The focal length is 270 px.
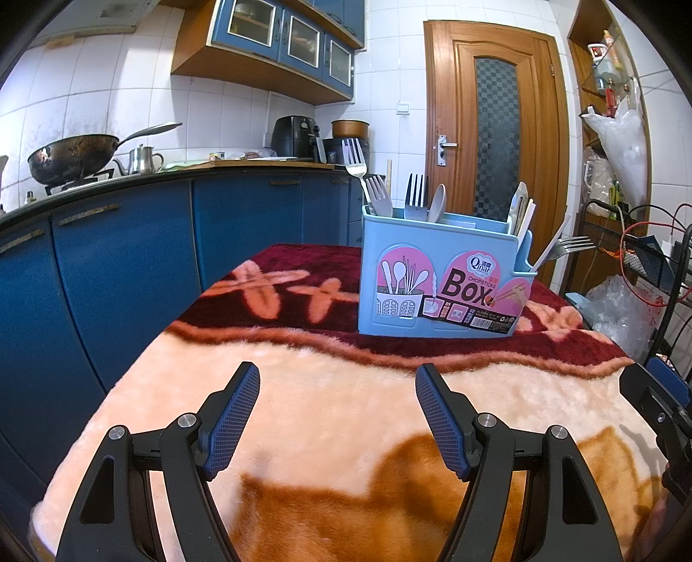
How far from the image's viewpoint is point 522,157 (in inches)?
41.35

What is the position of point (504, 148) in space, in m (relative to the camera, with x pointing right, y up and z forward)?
(0.886, 0.792, 1.078)

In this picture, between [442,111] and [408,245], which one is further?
[442,111]

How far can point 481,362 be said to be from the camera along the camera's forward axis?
0.213 metres

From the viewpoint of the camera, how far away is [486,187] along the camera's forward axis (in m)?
1.209

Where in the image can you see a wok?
(74, 160)

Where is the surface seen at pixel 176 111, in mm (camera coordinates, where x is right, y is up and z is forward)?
(-714, 801, 785)

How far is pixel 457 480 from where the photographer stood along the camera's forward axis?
115 mm

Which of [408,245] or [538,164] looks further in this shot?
[538,164]

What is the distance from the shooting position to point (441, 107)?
1114 millimetres

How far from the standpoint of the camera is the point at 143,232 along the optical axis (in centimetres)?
48.3

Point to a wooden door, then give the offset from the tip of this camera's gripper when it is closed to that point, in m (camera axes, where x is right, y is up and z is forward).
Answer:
(492,129), offset (0.825, 0.937, 0.930)

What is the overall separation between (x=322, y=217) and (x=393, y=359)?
985 millimetres

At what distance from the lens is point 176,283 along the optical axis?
60.1cm

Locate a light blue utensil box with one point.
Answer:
(441, 280)

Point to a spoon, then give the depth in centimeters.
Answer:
[438, 202], 23.8 centimeters

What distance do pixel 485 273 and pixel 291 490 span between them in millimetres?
230

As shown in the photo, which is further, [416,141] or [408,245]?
[416,141]

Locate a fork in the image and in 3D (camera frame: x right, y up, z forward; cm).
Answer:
[559, 250], at (22.4, 4.6, 20.1)

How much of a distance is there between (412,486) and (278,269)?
14.29 inches

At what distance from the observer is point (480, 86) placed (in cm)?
97.3

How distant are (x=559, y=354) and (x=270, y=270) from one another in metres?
0.416
